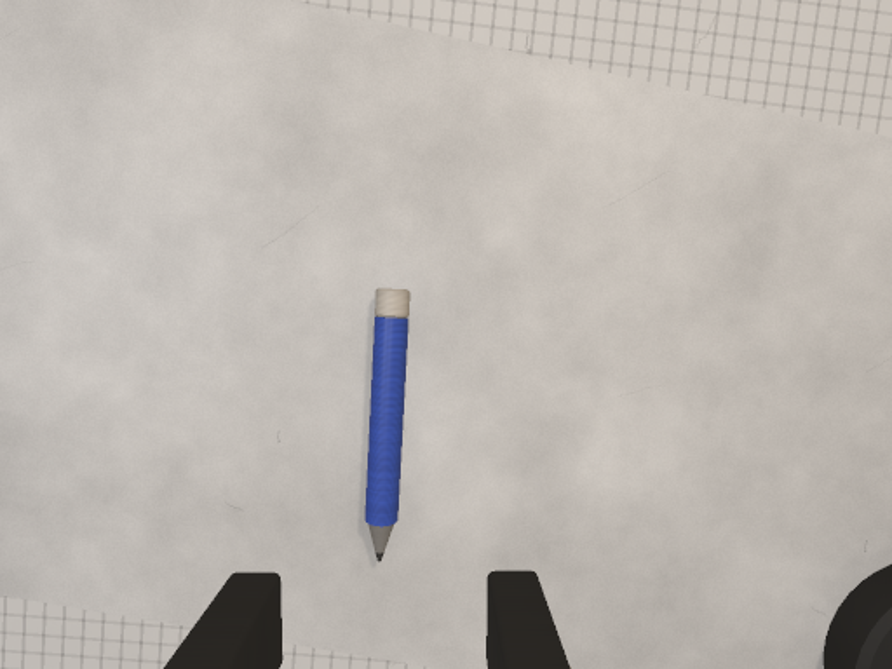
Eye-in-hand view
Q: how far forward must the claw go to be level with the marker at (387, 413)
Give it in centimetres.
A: Around 10.7 cm forward.
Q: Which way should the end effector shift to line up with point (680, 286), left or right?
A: Right for point (680, 286).
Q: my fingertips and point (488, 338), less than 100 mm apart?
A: no
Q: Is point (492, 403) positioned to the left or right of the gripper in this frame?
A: Confirmed: right.
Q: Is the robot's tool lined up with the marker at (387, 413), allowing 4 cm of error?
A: yes
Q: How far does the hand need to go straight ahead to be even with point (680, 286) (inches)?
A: About 4.8 in, forward only.
